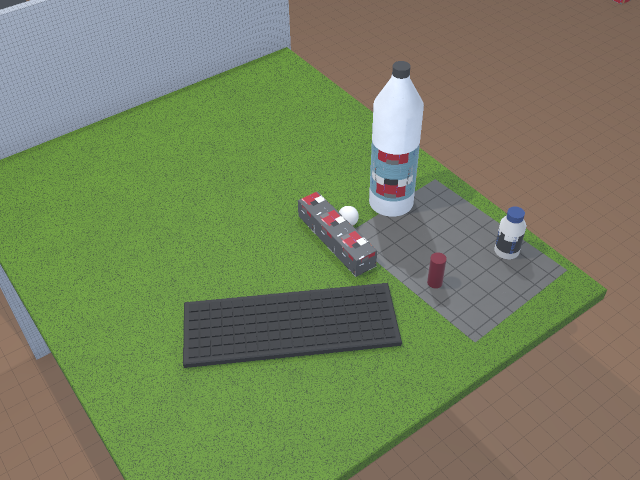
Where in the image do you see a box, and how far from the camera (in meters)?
(337, 234), 1.342 meters

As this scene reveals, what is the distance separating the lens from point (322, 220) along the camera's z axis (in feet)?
4.489

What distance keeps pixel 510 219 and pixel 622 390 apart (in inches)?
33.83

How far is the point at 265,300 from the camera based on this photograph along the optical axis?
1.275m

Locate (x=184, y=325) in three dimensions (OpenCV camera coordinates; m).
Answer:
(-0.228, 0.144, 1.240)

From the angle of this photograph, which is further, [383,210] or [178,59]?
[178,59]

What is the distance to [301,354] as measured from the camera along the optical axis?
1.205 metres

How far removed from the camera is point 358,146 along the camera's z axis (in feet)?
5.208

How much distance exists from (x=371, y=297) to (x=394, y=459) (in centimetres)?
66.5

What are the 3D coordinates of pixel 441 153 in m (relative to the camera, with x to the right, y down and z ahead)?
(0.424, -0.302, 2.572)

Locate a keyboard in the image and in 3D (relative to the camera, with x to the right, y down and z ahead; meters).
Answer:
(289, 325), at (-0.051, 0.143, 1.233)

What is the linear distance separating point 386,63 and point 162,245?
6.000ft

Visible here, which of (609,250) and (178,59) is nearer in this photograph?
(178,59)

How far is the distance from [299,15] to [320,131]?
1.789 meters

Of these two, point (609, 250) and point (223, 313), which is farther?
point (609, 250)

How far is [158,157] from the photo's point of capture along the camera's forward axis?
157.1cm

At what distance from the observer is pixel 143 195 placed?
4.881 ft

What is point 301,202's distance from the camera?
4.603 ft

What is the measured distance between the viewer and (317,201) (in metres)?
1.404
